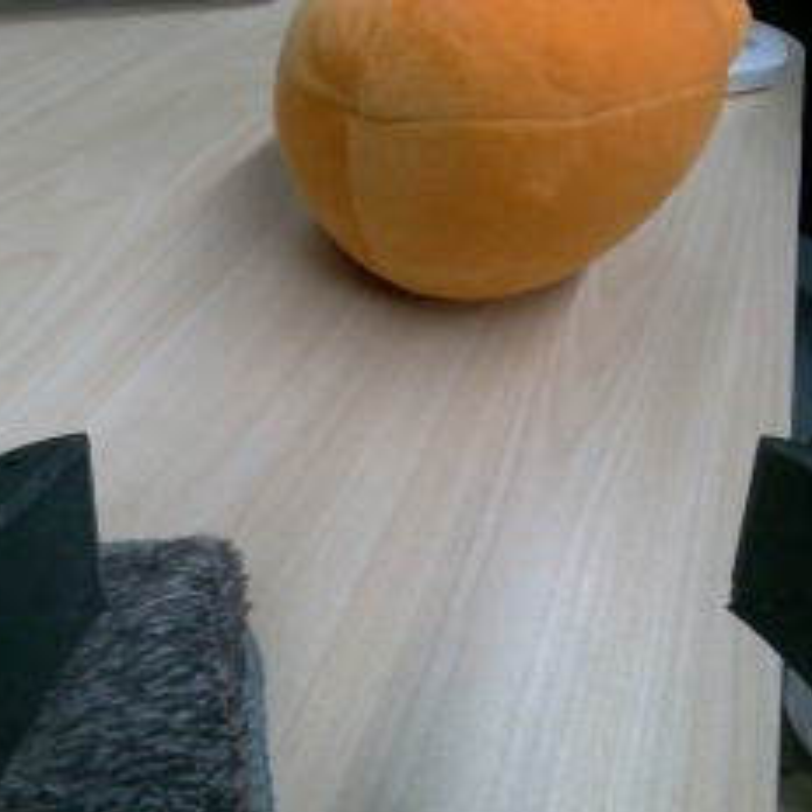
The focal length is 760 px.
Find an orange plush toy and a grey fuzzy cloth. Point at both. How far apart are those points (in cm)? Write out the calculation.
Orange plush toy: pixel (495, 124), depth ≈ 18.5 cm
Grey fuzzy cloth: pixel (141, 757), depth ≈ 12.3 cm
Difference across the image ≈ 14.5 cm
Depth difference = 18.5 − 12.3 = 6.2 cm
Total distance = √(difference across the image² + depth difference²) = √(14.5² + 6.2²) = 15.8 cm
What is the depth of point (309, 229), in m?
0.267
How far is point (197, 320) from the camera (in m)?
0.229
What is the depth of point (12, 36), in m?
0.312
